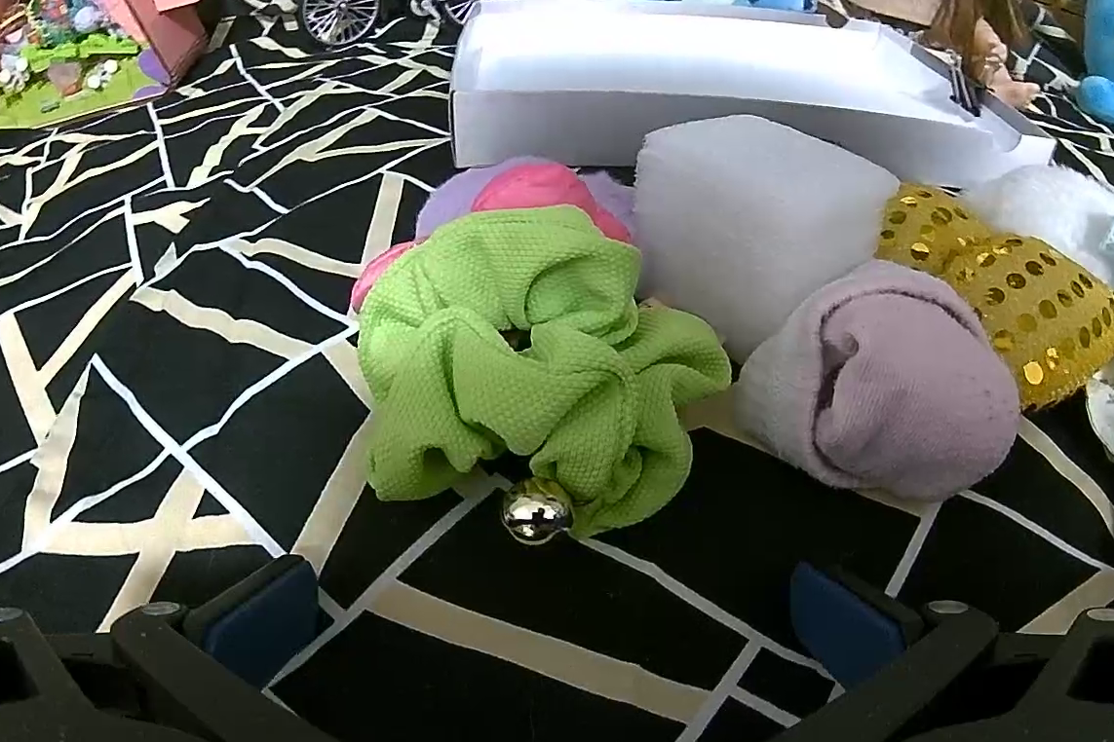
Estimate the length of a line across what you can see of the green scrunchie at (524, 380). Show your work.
Actual size: about 8.0 cm
Edge pixels: (360, 331), (705, 395)
Apparent size = sqrt((705 - 360)^2 + (395 - 331)^2) = 351 px
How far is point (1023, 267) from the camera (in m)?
0.178
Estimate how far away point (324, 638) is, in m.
0.144
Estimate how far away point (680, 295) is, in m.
0.203
